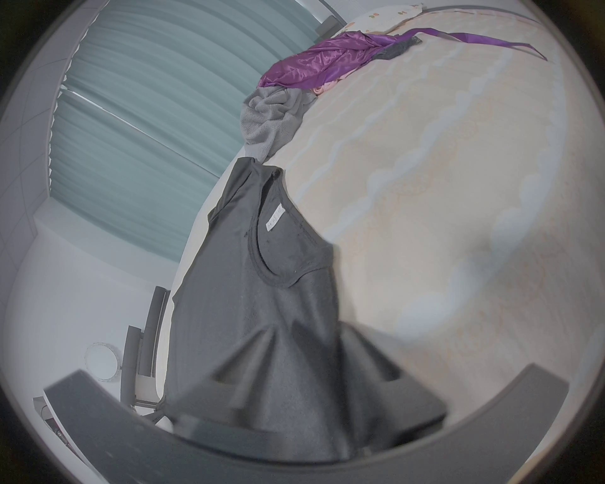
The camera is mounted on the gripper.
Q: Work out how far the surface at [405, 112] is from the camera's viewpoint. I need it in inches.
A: The camera is 4.3 inches from the surface at [405, 112].
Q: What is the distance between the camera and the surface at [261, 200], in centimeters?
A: Somewhere near 23.4 centimeters.
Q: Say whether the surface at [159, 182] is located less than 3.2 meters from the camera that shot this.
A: Yep.
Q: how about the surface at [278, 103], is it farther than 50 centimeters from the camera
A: Nope.
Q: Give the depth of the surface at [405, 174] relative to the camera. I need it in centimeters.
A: Approximately 9.2 centimeters.
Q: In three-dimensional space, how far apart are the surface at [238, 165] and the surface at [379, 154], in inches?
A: 12.2 inches or so.
